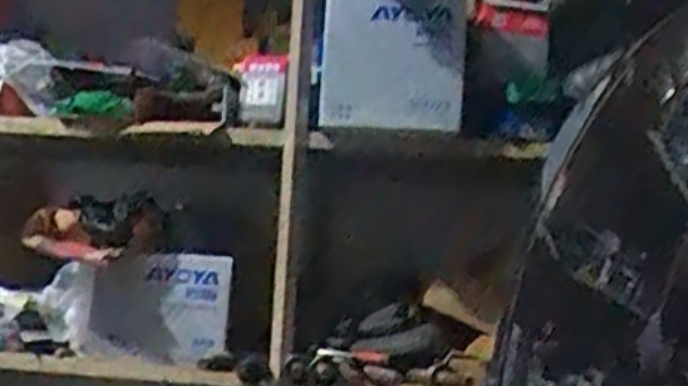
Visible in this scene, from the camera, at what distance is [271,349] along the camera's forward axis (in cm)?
151.5

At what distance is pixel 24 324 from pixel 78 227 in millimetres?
204

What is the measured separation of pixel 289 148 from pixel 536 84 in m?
0.433

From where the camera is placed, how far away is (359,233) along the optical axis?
1661 mm

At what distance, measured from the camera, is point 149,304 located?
5.160ft

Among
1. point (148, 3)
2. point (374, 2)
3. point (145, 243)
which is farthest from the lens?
point (148, 3)

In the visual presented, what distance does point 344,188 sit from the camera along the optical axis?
159.8 centimetres

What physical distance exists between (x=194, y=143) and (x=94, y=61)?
0.260m

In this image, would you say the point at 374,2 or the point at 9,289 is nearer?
the point at 374,2

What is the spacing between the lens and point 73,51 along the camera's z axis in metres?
1.763

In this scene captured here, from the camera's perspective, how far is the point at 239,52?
170.8 centimetres

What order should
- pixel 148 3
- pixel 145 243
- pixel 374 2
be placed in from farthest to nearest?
pixel 148 3
pixel 145 243
pixel 374 2

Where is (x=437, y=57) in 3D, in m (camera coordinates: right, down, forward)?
(0.149, -0.216, 1.452)

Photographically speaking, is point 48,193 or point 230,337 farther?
point 48,193

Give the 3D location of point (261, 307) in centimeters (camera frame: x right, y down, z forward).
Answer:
(-14.0, 19.4, 153.6)

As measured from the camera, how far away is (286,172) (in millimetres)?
1578

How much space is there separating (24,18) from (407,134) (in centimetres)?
83.9

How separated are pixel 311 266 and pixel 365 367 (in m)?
0.280

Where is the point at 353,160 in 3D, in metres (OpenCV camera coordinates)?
(0.017, -0.056, 1.564)

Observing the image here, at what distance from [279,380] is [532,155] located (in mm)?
572

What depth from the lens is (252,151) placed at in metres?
1.613

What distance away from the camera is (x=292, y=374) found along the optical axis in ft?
4.881

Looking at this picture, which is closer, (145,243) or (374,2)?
(374,2)
